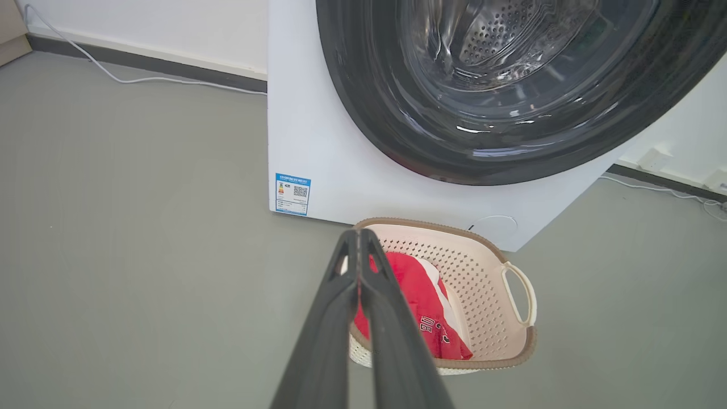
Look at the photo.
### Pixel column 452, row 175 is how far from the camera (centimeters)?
approximately 47 cm

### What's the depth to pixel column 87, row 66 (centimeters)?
approximately 85 cm

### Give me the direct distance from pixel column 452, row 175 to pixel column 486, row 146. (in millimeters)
approximately 68 mm

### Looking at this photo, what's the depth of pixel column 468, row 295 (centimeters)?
approximately 54 cm

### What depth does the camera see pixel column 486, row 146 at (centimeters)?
approximately 43 cm

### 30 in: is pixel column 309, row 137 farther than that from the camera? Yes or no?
no

